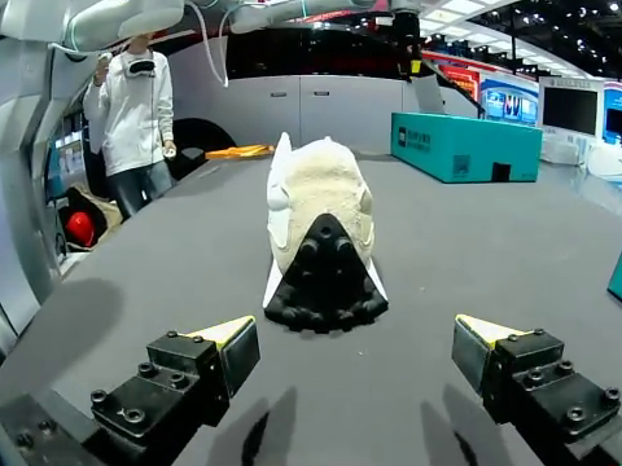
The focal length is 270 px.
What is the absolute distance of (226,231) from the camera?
35.6cm

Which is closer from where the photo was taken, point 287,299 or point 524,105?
point 287,299

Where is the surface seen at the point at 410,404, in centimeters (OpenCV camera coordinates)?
(5.0, 9.5, 12.2)

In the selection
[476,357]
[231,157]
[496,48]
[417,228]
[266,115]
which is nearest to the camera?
[476,357]

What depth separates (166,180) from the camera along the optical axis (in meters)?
1.381

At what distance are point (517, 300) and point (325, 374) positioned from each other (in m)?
0.169

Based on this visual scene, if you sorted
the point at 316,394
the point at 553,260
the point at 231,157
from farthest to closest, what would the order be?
1. the point at 231,157
2. the point at 553,260
3. the point at 316,394

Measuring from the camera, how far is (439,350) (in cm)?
15.4

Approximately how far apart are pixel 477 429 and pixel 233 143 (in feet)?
9.113

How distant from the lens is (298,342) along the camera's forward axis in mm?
177

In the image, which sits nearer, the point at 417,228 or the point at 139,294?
the point at 139,294

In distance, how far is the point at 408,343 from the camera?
0.539ft

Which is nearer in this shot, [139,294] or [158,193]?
[139,294]

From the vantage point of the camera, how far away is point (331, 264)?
158 millimetres

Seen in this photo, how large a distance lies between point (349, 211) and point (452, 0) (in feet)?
21.882

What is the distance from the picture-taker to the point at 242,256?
29.2cm

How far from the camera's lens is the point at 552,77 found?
3.971m

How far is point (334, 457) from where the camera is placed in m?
0.100

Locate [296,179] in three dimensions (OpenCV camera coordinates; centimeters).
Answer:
(-0.9, -3.1, 15.7)

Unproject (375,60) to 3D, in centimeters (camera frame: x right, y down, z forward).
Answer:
(59.5, -177.6, 236.2)

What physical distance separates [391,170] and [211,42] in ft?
8.665

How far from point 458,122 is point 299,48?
8.128 ft

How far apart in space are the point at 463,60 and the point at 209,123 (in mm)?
5769
